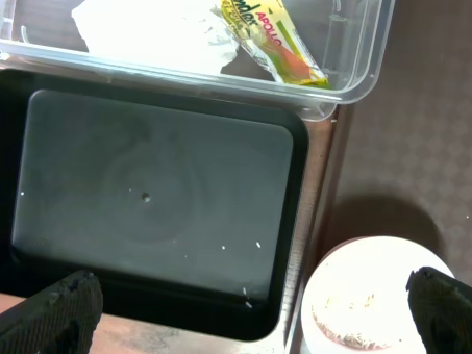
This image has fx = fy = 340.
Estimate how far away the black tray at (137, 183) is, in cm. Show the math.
Real span ≈ 19.4 cm
Edges: (113, 314), (149, 93)
Apparent span = √((149 - 113)² + (314 - 93)²) = 224 px
Depth = focal length · real span / apparent span = 340 · 19.4 / 224 = 29.4 cm
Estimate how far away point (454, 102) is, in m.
0.29
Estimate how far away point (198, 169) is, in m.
0.30
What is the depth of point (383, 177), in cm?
29.4
